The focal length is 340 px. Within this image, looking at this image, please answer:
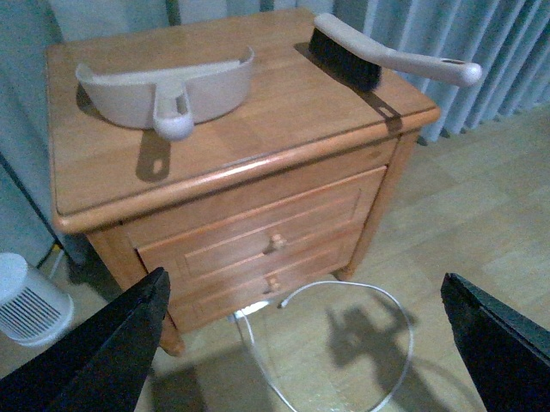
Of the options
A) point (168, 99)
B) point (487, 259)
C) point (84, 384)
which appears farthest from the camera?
point (487, 259)

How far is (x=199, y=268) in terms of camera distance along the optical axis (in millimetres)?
458

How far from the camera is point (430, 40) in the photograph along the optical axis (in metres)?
0.802

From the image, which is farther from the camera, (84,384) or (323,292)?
(323,292)

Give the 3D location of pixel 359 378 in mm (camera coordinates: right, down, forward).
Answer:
(168, 330, 671)

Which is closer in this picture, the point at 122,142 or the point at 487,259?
the point at 122,142

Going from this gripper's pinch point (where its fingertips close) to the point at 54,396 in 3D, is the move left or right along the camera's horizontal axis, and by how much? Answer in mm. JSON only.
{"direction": "left", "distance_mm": 46}

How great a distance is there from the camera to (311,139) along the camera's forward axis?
1.240 ft

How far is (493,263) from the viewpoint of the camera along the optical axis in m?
0.826

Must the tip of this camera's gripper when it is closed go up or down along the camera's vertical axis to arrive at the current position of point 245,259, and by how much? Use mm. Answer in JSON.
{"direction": "down", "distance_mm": 50}

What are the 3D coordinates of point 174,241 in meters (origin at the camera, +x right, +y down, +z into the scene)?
(-0.113, 0.035, 0.389)

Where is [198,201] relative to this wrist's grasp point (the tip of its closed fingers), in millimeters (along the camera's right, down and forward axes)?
(-90, -31, 264)

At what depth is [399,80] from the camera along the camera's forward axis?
17.60 inches

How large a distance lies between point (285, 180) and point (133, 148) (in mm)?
175

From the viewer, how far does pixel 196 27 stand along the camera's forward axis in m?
0.580

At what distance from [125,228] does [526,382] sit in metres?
0.343

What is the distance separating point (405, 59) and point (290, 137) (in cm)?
16.2

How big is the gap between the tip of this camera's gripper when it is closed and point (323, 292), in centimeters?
70.7

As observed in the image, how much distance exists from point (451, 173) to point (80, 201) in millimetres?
990

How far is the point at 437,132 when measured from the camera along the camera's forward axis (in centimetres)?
107.8

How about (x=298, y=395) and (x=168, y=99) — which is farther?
(x=298, y=395)

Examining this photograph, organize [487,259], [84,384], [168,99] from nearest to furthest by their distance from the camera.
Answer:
1. [84,384]
2. [168,99]
3. [487,259]

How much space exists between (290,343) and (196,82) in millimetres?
557

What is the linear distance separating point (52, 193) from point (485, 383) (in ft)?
1.251

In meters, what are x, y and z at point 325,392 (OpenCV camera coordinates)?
(0.099, 0.352, 0.659)

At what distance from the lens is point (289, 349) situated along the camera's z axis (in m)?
0.709

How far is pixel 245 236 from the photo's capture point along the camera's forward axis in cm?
44.7
